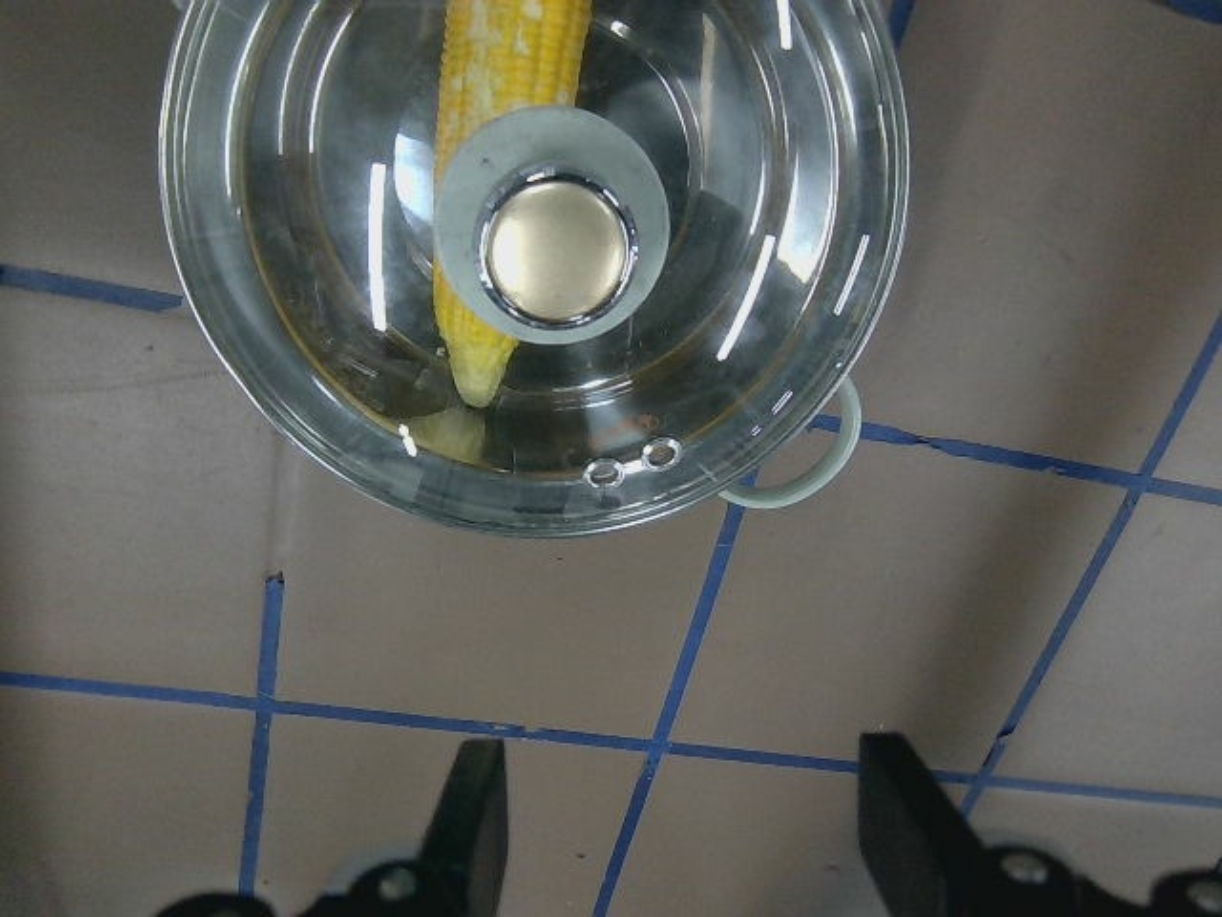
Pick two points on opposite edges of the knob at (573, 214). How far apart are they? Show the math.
Real size ≈ 6.8 cm
Opposite edges: (448, 277), (655, 174)
Size in pixels = √((655 - 448)² + (277 - 174)²) = 231 px
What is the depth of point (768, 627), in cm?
54.0
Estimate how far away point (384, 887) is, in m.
0.105
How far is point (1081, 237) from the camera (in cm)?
45.4
